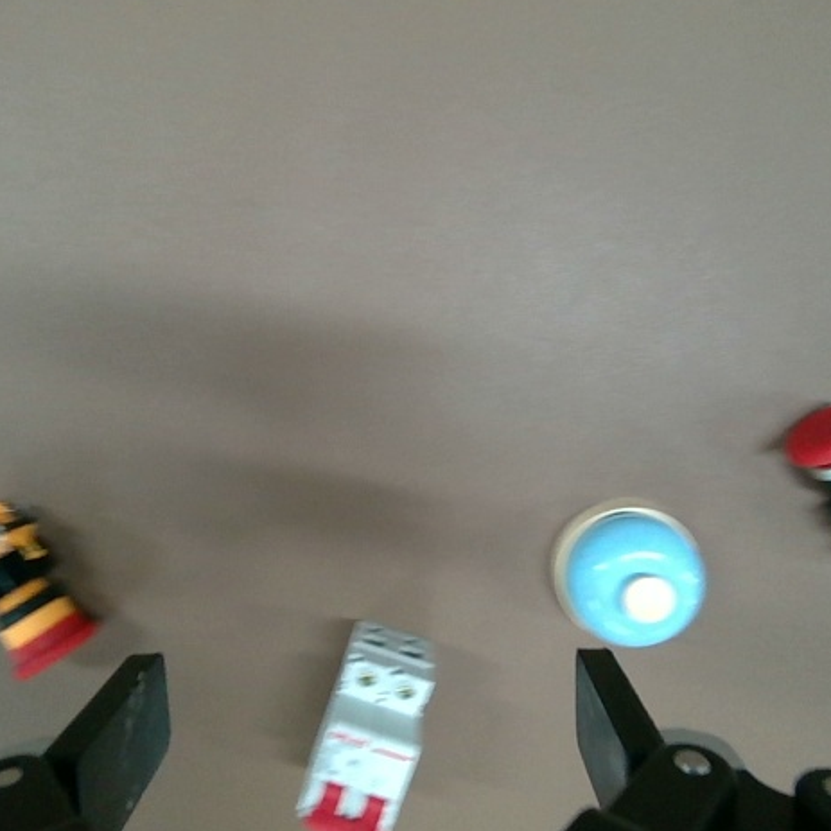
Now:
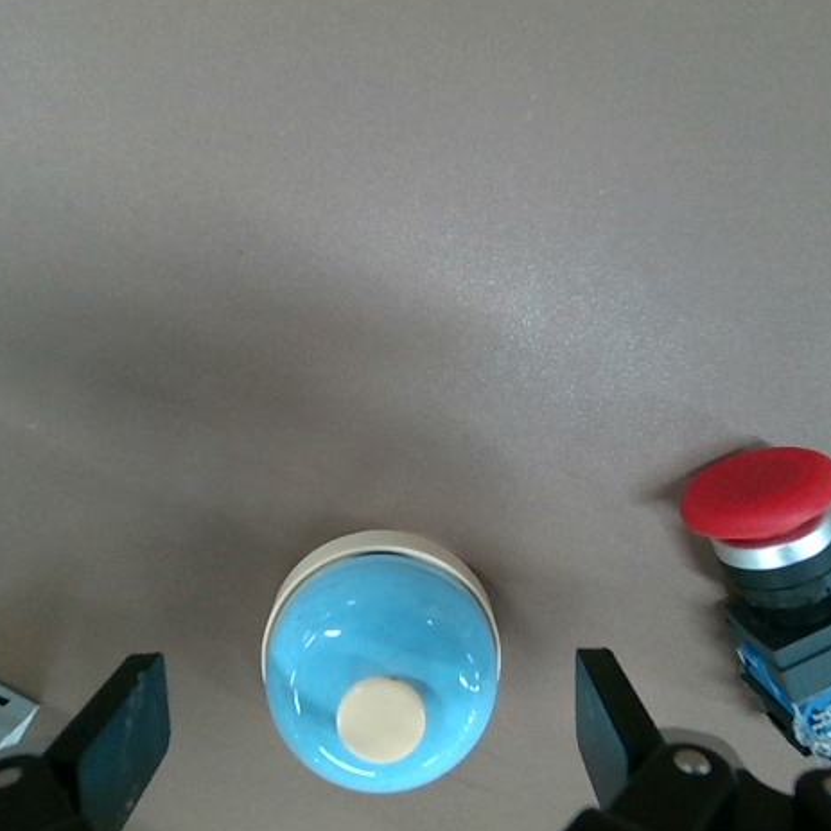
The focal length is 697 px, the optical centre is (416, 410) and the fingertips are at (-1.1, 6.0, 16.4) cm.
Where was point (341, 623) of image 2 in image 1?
[605, 557]
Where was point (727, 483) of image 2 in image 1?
[812, 432]
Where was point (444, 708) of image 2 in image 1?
[680, 585]
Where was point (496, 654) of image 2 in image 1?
[698, 552]
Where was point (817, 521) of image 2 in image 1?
out of view
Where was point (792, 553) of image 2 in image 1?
out of view
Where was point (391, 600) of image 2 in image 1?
[631, 537]
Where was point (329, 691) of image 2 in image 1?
[612, 592]
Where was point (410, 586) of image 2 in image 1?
[638, 527]
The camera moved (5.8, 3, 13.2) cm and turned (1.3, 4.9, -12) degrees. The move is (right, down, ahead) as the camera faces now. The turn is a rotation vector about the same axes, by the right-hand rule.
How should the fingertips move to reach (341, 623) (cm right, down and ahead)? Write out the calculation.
In image 1: (605, 557)
Lens distortion: small
With the camera's turn undone = (605, 557) rotated by (-1.3, -4.9, 12) degrees = (508, 600)
Disparity in x = 508 − 341 = 167 px
Pixels from centre = 508 − 416 = 92 px
Depth = (focal length × move right − pixels from centre × move ahead) / disparity = (697 × 5.8 − 92 × 13.2) / 167 = (4042.6 − 1214.4) / 167 = 2828.2 / 167 = 16.9 cm
Right of the camera = (x − centre x) × depth / focal length = (341 − 416) × 16.9 / 697 = -1.8 cm
Down from the camera = (y − centre y) × depth / focal length = (623 − 410) × 16.9 / 697 = 5.2 cm
Offset = (right, down, depth) − fingertips = (-1.8, 5.2, 16.9) − (-1.1, 6.0, 16.4) = (-0.7, -0.8, 0.5) cm
Between the fingers? maybe
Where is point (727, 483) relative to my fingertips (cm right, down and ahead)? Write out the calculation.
In image 1: (812, 432)
Lens distortion: small
With the camera's turn undone = (812, 432) rotated by (-1.3, -4.9, 12) degrees = (724, 519)
Disparity in y = 519 − 483 = 36 px
Pixels from centre = 519 − 410 = 109 px
Depth = (focal length × move down − pixels from centre × move ahead) / disparity = (697 × 3 − 109 × 13.2) / 36 = (2091 − 1438.8) / 36 = 652.2 / 36 = 18.1 cm
Right of the camera = (x − centre x) × depth / focal length = (727 − 416) × 18.1 / 697 = 8.1 cm
Down from the camera = (y − centre y) × depth / focal length = (483 − 410) × 18.1 / 697 = 1.9 cm
Offset = (right, down, depth) − fingertips = (8.1, 1.9, 18.1) − (-1.1, 6.0, 16.4) = (9.2, -4.1, 1.7) cm
Between the fingers? no
